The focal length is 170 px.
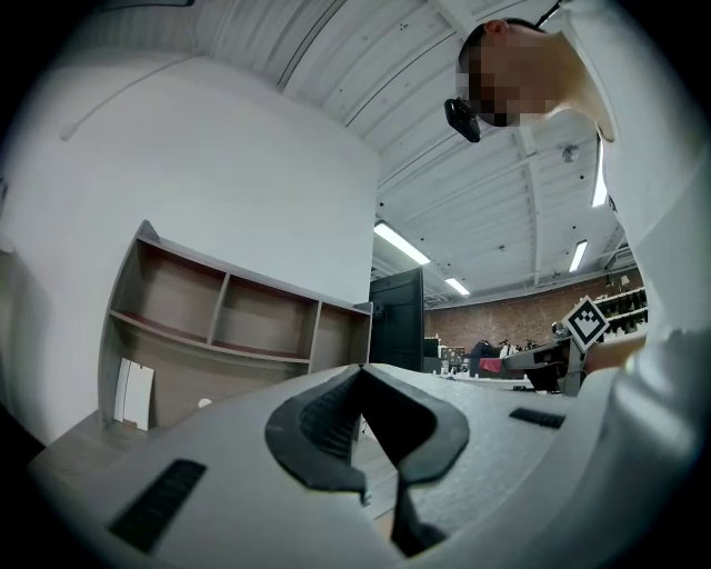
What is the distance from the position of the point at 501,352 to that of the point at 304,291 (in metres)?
2.398

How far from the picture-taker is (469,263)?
3113 mm

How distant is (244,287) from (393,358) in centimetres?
99.1

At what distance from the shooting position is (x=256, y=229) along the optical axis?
0.591 m

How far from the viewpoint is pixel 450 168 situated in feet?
4.779

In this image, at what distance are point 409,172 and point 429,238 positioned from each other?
1283 millimetres

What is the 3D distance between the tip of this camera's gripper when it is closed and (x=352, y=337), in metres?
0.694

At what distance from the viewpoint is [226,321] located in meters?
0.483

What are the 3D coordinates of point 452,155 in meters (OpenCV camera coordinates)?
(0.991, -1.301, 1.312)

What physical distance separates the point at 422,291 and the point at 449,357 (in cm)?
179.5

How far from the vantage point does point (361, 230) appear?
99.0cm

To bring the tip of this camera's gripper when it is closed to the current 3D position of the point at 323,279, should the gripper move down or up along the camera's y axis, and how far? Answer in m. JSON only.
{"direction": "up", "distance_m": 0.069}

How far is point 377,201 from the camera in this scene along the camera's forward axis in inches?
82.13

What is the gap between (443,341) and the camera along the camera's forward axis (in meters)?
4.675

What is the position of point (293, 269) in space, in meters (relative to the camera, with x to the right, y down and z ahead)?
(-0.254, -0.056, 0.670)

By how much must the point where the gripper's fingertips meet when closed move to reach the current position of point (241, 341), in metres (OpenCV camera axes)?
(-0.405, 0.153, 0.395)

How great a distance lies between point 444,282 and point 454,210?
240.4 cm

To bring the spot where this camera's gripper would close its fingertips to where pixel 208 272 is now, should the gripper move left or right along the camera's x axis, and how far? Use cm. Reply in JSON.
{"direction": "left", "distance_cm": 47.0}

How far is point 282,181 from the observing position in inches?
27.54

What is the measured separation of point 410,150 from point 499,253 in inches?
103.82

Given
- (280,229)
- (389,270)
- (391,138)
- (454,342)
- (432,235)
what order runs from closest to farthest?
1. (280,229)
2. (391,138)
3. (432,235)
4. (389,270)
5. (454,342)

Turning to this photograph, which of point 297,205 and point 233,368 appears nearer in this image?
point 233,368

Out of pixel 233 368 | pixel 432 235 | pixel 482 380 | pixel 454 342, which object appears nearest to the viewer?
pixel 233 368

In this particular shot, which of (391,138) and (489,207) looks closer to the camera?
(391,138)

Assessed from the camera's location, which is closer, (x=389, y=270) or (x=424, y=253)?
(x=424, y=253)

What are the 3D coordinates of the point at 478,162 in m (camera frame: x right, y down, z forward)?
(1.293, -1.264, 1.297)

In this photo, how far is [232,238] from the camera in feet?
1.734
